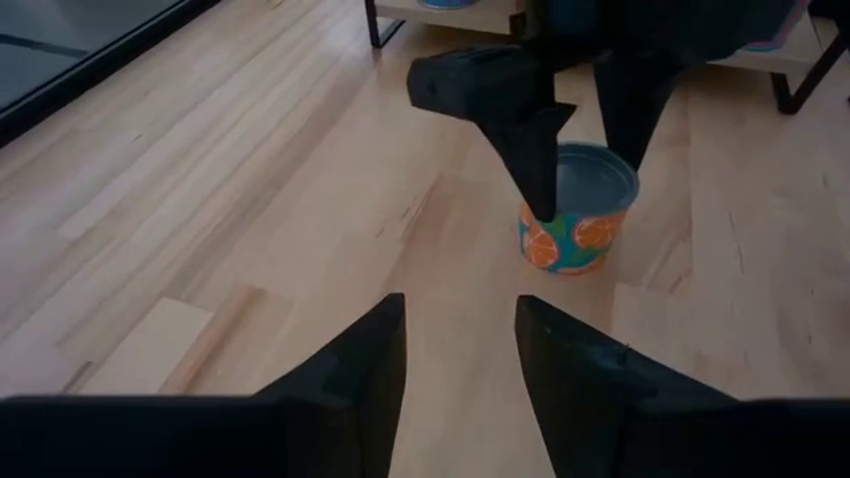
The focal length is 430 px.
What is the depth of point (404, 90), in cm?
42.1
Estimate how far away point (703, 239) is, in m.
0.301
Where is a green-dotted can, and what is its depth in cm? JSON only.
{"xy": [565, 244], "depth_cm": 26.1}
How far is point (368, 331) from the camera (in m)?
0.081
